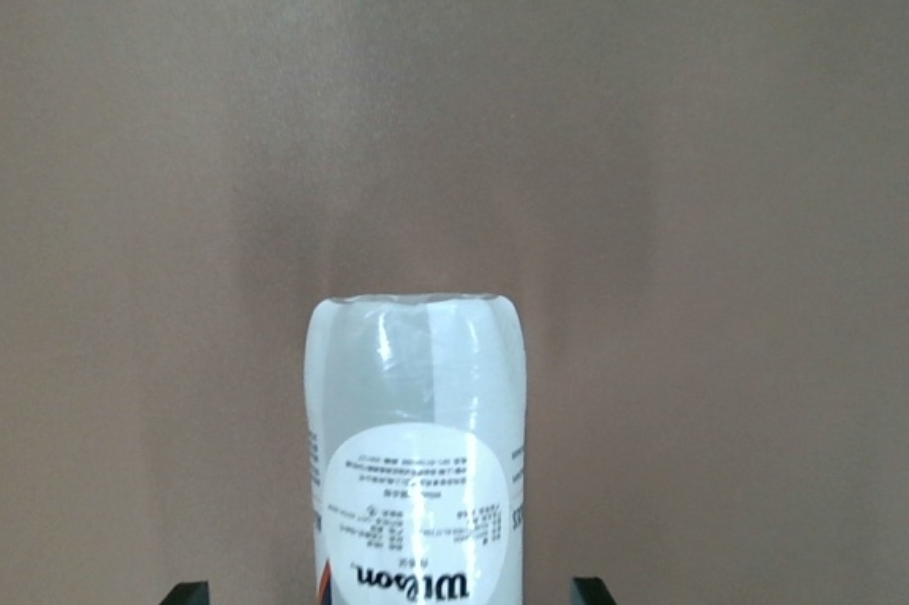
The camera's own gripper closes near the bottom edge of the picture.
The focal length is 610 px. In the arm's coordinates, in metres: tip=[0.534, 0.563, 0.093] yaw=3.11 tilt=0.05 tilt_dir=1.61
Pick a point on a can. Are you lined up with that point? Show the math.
Can: at (416, 555)
Going straight down, the gripper lands at: (390, 589)
Gap right in the picture ≈ 0.008 m
Gap up in the picture ≈ 0.014 m
Picture right, in the arm's axes = (cos(yaw), sin(yaw)) = (cos(3.11), sin(3.11)) = (-1.000, 0.032)
Picture up, in the arm's axes = (-sin(yaw), cos(yaw)) = (-0.032, -1.000)
Move = gap right · picture right + gap up · picture up = 0.008 · (-1.000, 0.032) + 0.014 · (-0.032, -1.000) = (-0.008, -0.014) m
New position = tip + move = (0.534, 0.563) + (-0.008, -0.014) = (0.526, 0.549) m
Distance to move = √((-0.008)² + (-0.014)²) = 0.016 m
Lined up (within 0.02 m)? 0.016 < 0.02, so yes
